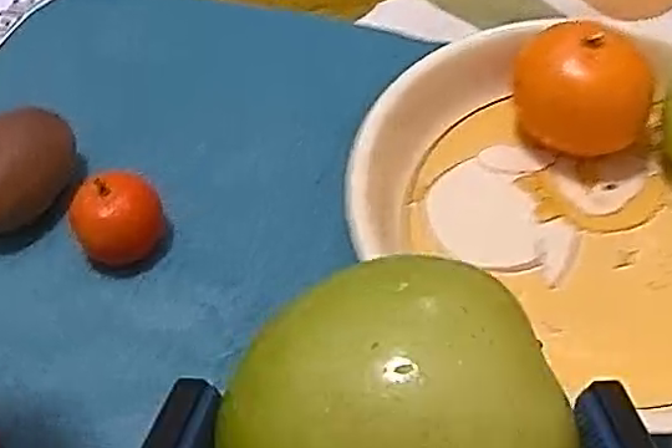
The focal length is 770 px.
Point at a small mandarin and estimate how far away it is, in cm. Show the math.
Position in the image: (116, 217)
Edge pixels: (97, 174), (140, 267)
Size in the image = √((140 − 97)² + (267 − 174)²) = 102 px
Physical size ≈ 4.0 cm
Depth = focal length × physical size ÷ size in the image = 770 × 4.0 ÷ 102 = 30.2 cm
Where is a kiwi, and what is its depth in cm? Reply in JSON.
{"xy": [16, 171], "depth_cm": 29.4}
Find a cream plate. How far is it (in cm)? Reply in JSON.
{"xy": [393, 152], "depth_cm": 30.2}
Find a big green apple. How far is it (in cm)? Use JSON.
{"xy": [400, 444], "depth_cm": 9.3}
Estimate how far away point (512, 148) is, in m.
0.326
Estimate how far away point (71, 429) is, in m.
0.250
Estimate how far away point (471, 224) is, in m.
0.301
